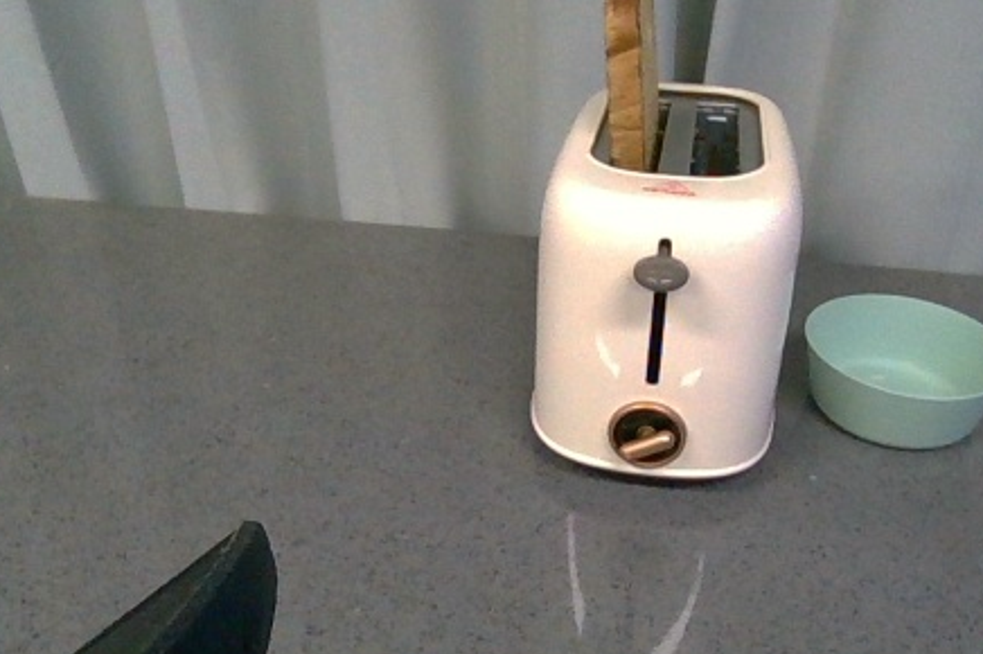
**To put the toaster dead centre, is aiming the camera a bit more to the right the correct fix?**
yes

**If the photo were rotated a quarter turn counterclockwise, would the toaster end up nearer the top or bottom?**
top

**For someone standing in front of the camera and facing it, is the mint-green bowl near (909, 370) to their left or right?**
left

